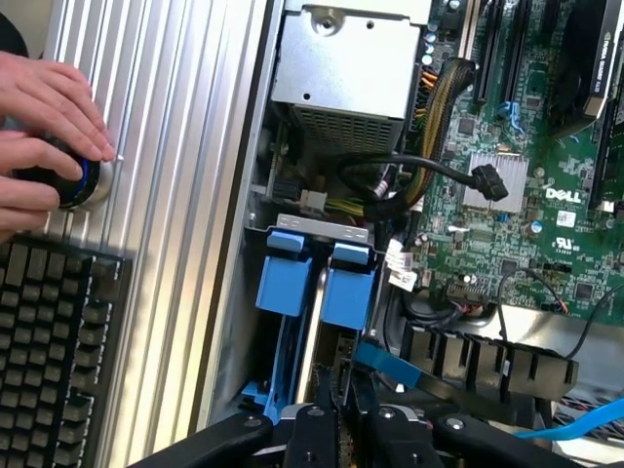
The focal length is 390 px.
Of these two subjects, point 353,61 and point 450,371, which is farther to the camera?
point 450,371

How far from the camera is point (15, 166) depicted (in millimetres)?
283

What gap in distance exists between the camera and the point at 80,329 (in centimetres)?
33.1

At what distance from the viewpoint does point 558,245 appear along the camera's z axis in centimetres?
30.0

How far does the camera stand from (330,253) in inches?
7.75

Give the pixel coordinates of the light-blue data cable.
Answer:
(577, 422)

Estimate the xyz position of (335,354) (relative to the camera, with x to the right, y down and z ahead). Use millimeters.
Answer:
(12, 57, 187)

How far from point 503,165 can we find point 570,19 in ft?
0.37

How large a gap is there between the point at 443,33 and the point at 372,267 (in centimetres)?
23.5

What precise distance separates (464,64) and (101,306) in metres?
0.34

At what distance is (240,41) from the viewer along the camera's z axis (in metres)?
0.36

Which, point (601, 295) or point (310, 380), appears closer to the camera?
point (310, 380)

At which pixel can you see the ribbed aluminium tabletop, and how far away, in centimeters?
[186,195], 36.1 centimeters

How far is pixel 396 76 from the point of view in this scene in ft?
0.57

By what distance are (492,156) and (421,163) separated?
4.31 inches

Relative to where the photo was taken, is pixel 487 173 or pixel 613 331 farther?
pixel 613 331

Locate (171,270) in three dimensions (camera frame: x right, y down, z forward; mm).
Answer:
(-132, 30, 360)

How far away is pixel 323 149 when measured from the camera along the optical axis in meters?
0.25

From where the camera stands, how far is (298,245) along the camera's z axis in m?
0.18
